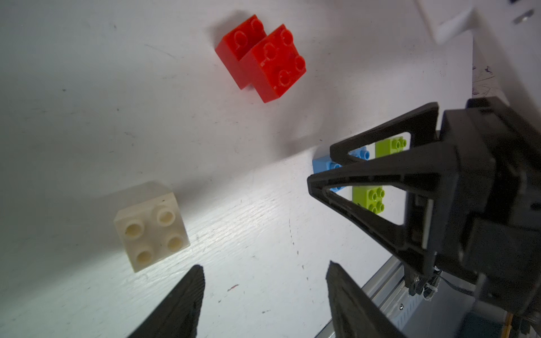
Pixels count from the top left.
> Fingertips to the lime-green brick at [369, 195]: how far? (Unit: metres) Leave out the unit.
0.171
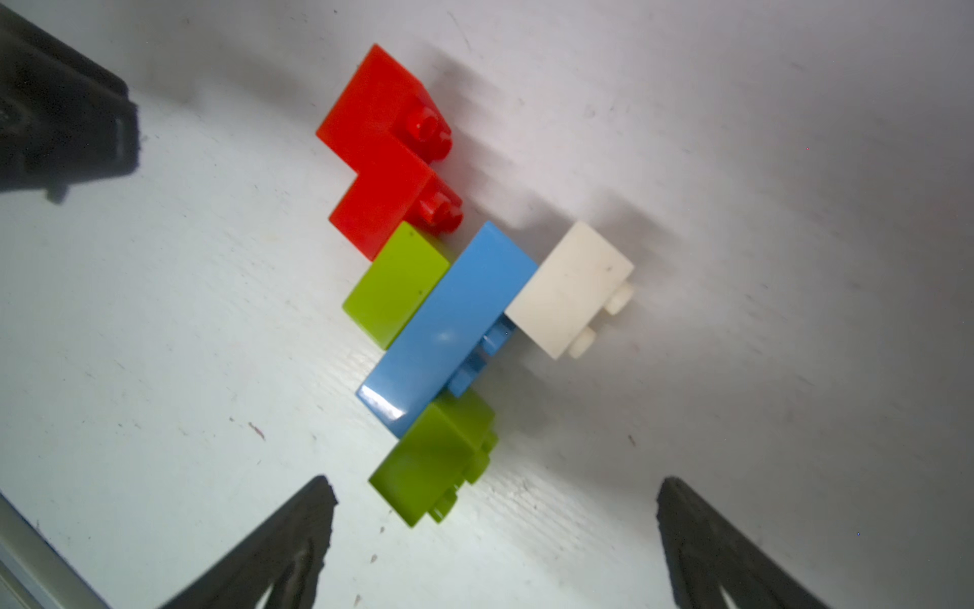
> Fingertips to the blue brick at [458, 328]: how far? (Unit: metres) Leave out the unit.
0.045
